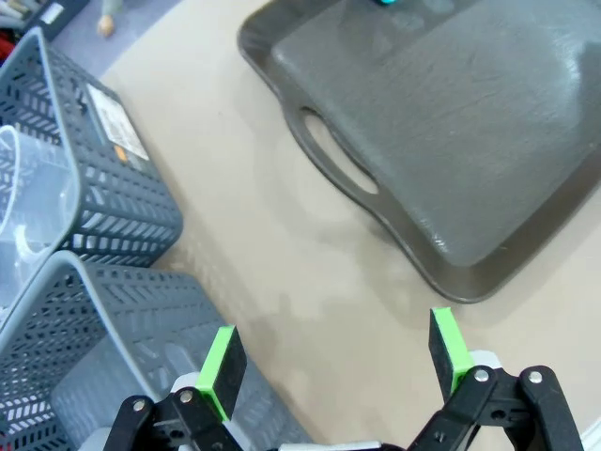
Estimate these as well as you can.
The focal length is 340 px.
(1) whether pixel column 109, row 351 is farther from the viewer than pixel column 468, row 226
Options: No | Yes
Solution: Yes
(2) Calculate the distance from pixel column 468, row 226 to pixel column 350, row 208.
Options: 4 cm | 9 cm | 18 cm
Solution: 9 cm
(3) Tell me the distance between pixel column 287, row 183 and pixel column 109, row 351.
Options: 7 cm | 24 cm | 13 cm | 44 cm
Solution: 24 cm
